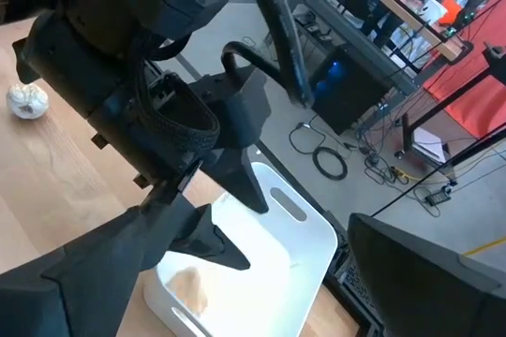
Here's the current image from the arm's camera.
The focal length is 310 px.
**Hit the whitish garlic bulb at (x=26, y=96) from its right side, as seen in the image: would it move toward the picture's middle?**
No.

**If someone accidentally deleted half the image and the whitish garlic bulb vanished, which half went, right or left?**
Left.

